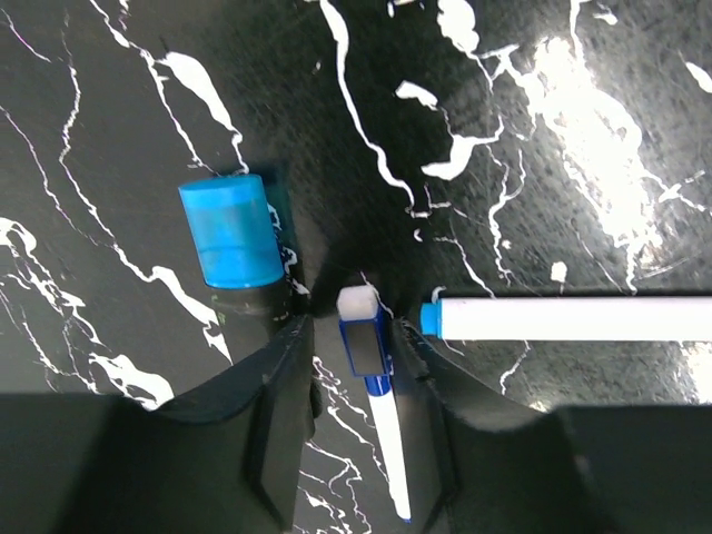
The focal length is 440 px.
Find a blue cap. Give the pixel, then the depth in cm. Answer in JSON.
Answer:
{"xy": [231, 230], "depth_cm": 12.9}

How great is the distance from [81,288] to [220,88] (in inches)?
4.01

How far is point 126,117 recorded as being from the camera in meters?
0.14

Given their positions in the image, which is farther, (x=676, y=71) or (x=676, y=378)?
(x=676, y=378)

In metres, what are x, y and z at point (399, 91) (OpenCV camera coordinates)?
(0.012, -0.049, 0.119)

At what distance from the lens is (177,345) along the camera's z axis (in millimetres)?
175

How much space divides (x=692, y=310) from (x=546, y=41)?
88mm

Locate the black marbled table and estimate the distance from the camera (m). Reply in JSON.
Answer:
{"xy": [534, 134], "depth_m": 0.118}

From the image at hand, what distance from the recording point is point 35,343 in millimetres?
189

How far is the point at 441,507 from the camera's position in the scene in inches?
2.59

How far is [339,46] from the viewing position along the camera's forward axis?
4.60 inches

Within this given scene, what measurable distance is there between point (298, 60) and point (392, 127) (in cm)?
3.2

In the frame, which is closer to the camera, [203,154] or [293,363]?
[293,363]

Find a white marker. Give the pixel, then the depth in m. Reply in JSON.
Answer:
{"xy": [567, 317], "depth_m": 0.136}

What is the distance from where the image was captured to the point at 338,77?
0.12 metres

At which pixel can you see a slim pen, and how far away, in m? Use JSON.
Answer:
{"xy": [367, 345], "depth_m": 0.143}

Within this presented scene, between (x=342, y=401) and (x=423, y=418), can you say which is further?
(x=342, y=401)

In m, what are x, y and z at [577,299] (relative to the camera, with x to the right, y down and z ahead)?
(0.069, 0.009, 0.135)

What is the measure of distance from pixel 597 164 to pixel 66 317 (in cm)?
20.3

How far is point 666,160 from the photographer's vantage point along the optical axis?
115 mm

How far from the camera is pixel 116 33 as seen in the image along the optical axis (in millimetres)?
126
